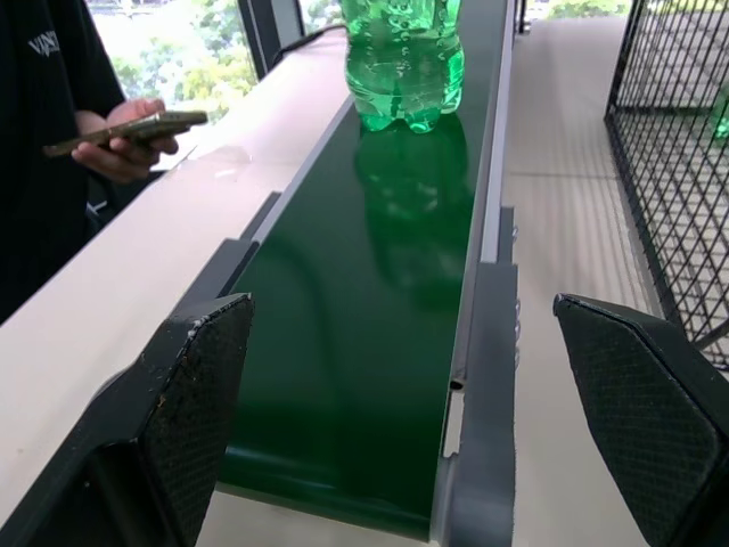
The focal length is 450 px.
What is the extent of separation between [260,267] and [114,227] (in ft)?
0.755

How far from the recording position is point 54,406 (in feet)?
0.729

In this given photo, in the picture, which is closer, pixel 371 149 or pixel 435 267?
pixel 435 267

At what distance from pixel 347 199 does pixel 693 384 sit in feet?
0.515

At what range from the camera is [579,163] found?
0.327 m

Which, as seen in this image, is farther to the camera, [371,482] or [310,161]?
[310,161]

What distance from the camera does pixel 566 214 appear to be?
28.6cm

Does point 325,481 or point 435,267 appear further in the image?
point 435,267

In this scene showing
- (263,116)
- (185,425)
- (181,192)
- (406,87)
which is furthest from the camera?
(263,116)

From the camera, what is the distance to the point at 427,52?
0.701ft

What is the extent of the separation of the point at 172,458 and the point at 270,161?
0.354 meters

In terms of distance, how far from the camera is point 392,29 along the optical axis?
210mm

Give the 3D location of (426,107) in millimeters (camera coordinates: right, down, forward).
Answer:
(32, -86, 229)

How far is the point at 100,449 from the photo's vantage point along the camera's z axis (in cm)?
5.4

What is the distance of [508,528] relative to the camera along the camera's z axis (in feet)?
0.310

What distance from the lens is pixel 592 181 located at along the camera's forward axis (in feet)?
1.014

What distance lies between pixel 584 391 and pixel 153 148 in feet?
1.530

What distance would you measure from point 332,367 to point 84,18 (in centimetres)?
66.2

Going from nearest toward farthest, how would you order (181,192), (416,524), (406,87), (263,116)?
(416,524)
(406,87)
(181,192)
(263,116)

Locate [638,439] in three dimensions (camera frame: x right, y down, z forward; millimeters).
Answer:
(43, 26, 70)

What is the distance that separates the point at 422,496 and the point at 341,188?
5.55 inches

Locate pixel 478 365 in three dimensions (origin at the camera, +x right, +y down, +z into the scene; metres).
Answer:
(0.032, 0.025, 0.124)

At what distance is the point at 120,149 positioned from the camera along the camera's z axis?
1.440ft
